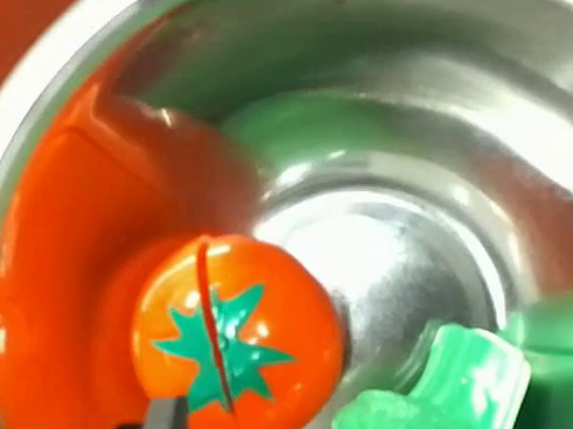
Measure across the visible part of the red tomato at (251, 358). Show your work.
Actual size ≈ 6.0 cm
Endpoints: (158, 266), (310, 417)
Size in the image = √((310 − 158)² + (417 − 266)²) = 214 px
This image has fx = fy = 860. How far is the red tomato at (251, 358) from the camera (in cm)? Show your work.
Depth = focal length × actual size / size in the image = 860 × 6.0 / 214 = 24.1 cm
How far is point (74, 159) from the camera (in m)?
0.212
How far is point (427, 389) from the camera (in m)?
0.221
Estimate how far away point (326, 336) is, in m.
0.231
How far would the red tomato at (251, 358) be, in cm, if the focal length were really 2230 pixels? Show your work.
Depth = focal length × actual size / size in the image = 2230 × 6.0 / 214 = 62.5 cm
